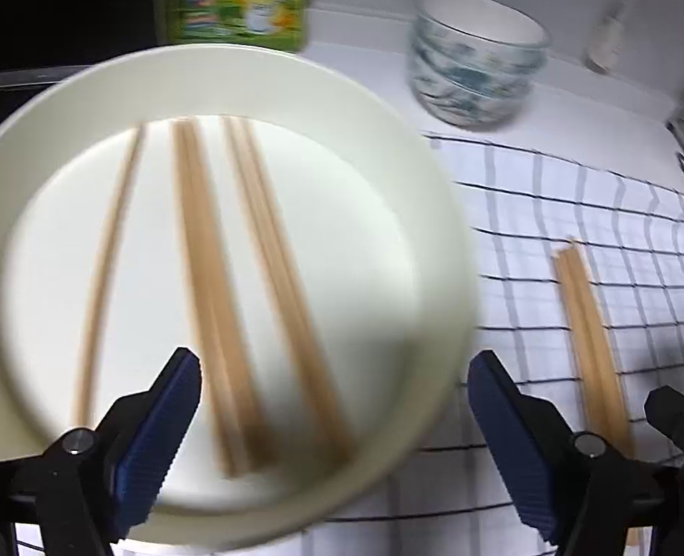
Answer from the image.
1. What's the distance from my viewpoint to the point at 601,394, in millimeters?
about 267 millimeters
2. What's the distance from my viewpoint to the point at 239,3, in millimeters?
about 338 millimeters
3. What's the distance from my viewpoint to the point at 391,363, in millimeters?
about 234 millimeters
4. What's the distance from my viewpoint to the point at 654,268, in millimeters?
about 340 millimeters
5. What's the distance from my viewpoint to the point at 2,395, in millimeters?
about 176 millimeters
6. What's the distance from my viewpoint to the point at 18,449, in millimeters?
about 153 millimeters
